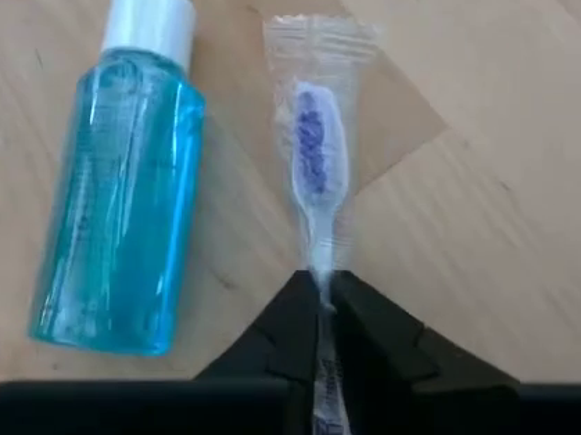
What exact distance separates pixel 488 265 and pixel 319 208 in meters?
0.043

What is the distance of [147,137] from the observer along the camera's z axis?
10.4cm

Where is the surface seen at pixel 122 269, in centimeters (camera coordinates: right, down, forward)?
(-3.7, 1.2, 9.8)

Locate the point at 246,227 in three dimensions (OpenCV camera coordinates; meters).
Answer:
(-0.012, 0.003, 0.115)

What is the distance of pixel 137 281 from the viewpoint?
99 millimetres

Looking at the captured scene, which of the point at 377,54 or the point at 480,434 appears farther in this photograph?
the point at 377,54

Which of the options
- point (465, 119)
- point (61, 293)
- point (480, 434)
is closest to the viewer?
point (480, 434)

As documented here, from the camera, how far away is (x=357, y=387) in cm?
8.1

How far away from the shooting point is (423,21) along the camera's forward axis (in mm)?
123

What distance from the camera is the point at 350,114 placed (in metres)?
0.119

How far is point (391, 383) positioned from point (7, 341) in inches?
4.02

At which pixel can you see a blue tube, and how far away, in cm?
[121, 168], 10.2 cm

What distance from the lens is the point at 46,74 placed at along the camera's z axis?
0.129 m

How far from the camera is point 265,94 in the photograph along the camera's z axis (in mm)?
122

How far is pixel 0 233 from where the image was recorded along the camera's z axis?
4.74 inches

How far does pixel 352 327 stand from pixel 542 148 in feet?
0.233

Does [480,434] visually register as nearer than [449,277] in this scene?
Yes

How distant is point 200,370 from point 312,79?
0.081m
